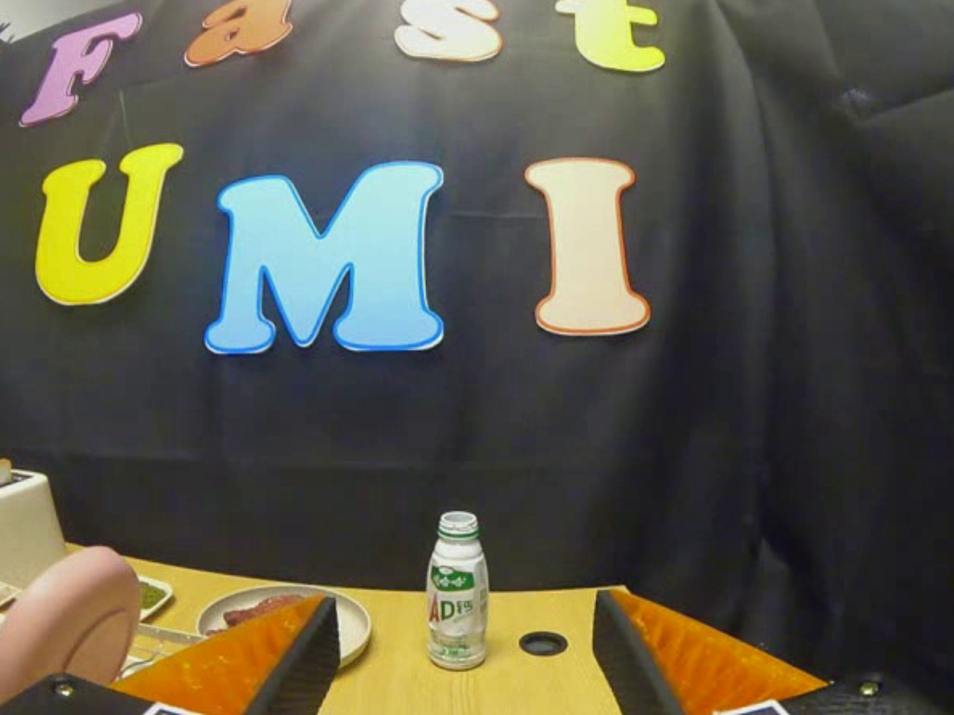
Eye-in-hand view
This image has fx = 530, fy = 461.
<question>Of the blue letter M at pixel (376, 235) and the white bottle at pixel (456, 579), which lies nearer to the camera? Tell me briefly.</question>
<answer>The white bottle is closer to the camera.</answer>
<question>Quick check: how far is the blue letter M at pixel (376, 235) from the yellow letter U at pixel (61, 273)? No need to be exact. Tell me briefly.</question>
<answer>Estimated: 0.56 m.</answer>
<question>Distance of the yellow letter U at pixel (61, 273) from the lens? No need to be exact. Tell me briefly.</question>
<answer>Roughly 0.66 m from the viewpoint.</answer>
